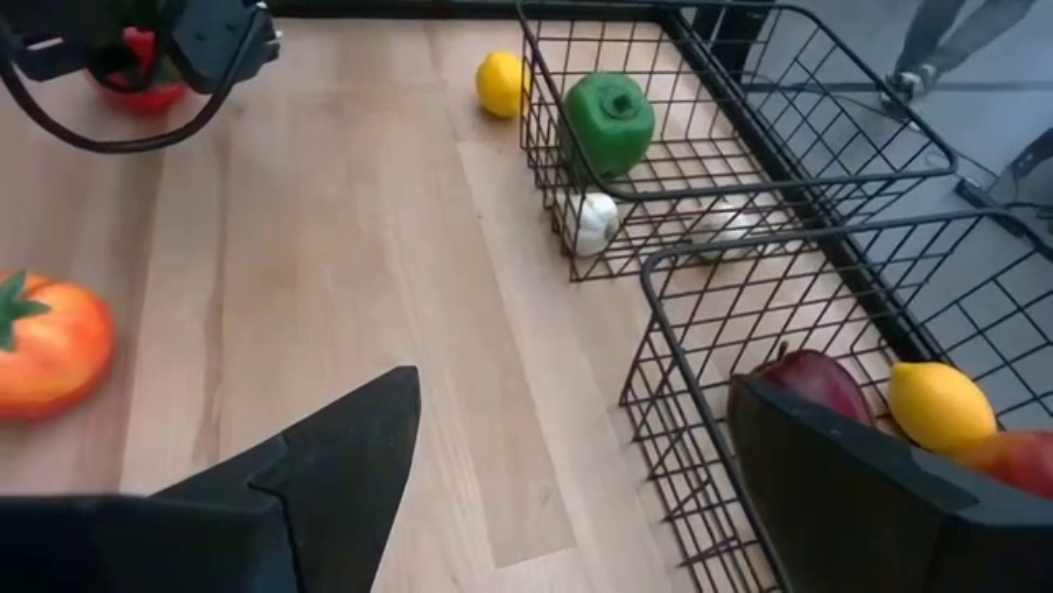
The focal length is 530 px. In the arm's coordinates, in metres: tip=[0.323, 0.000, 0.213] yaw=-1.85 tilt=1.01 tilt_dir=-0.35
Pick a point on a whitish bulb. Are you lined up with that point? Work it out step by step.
Whitish bulb: pixel (589, 213)
Going straight down, the gripper lands at: (507, 582)
Offset right in the image ≈ 0.052 m
Offset up in the image ≈ 0.239 m
Image right, in the arm's axes = (cos(yaw), sin(yaw)) = (cos(-1.85), sin(-1.85)) = (-0.276, -0.961)
Image up, in the arm's axes = (-sin(yaw), cos(yaw)) = (0.961, -0.276)
Move = offset right × image right + offset up × image up = 0.052 × (-0.276, -0.961) + 0.239 × (0.961, -0.276) = (0.215, -0.116) m
New position = tip + move = (0.323, 0.000) + (0.215, -0.116) = (0.538, -0.116) m
Length of the move = √(0.215² + (-0.116)²) = 0.244 m
Lined up (within 0.02 m)? 0.244 ≥ 0.02, so no
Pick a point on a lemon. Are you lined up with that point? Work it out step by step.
Lemon: pixel (941, 410)
Going straight down, the gripper lands at: (507, 582)
Offset right in the image ≈ 0.281 m
Offset up in the image ≈ 0.099 m
Image right, in the arm's axes = (cos(yaw), sin(yaw)) = (cos(-1.85), sin(-1.85)) = (-0.276, -0.961)
Image up, in the arm's axes = (-sin(yaw), cos(yaw)) = (0.961, -0.276)
Move = offset right × image right + offset up × image up = 0.281 × (-0.276, -0.961) + 0.099 × (0.961, -0.276) = (0.018, -0.297) m
New position = tip + move = (0.323, 0.000) + (0.018, -0.297) = (0.341, -0.297) m
Length of the move = √(0.018² + (-0.297)²) = 0.298 m
Lined up (within 0.02 m)? 0.298 ≥ 0.02, so no
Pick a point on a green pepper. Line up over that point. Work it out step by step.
Green pepper: pixel (609, 109)
Going straight down, the gripper lands at: (507, 582)
Offset right in the image ≈ 0.069 m
Offset up in the image ≈ 0.329 m
Image right, in the arm's axes = (cos(yaw), sin(yaw)) = (cos(-1.85), sin(-1.85)) = (-0.276, -0.961)
Image up, in the arm's axes = (-sin(yaw), cos(yaw)) = (0.961, -0.276)
Move = offset right × image right + offset up × image up = 0.069 × (-0.276, -0.961) + 0.329 × (0.961, -0.276) = (0.297, -0.157) m
New position = tip + move = (0.323, 0.000) + (0.297, -0.157) = (0.620, -0.157) m
Length of the move = √(0.297² + (-0.157)²) = 0.336 m
Lined up before the move (within 0.02 m)? 0.336 ≥ 0.02, so no
